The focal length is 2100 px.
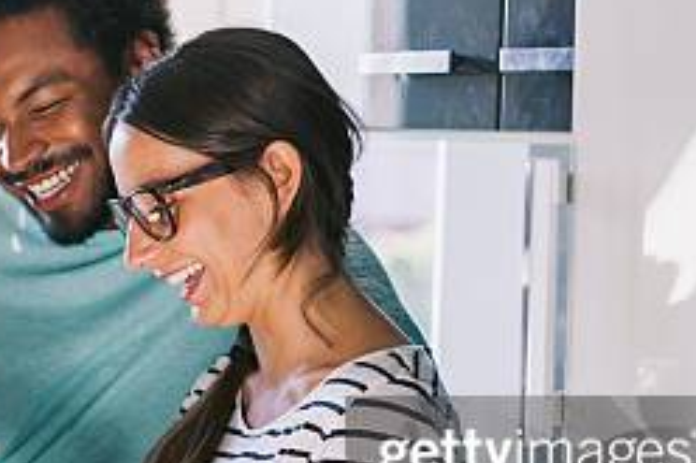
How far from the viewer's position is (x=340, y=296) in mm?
1655

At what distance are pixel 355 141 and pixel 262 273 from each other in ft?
0.75

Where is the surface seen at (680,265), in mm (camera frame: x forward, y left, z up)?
(1560, -243, -25)

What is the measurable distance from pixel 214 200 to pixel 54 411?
444 millimetres

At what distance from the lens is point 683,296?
1.56 m

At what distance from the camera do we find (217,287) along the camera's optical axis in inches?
64.5

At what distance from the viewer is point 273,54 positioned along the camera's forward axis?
5.34 ft

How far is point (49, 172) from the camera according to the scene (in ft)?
6.26

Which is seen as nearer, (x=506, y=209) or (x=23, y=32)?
(x=23, y=32)

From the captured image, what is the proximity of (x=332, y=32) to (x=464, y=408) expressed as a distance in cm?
57

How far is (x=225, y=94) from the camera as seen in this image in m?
1.61

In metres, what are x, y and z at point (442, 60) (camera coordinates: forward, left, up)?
(2.14, -0.09, 0.17)

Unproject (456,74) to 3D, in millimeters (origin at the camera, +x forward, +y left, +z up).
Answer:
(2142, -109, 159)

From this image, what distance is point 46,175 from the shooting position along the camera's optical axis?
1.91m

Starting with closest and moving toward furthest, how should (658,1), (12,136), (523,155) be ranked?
(658,1) → (12,136) → (523,155)

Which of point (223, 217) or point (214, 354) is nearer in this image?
point (223, 217)

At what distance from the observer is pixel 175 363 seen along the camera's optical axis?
6.33ft

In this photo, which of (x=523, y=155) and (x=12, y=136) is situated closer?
(x=12, y=136)

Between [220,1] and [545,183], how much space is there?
1674 millimetres

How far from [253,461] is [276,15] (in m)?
0.94

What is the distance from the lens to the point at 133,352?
6.40 ft

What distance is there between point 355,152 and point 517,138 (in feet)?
1.14

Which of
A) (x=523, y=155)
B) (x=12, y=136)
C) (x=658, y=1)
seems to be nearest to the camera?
(x=658, y=1)
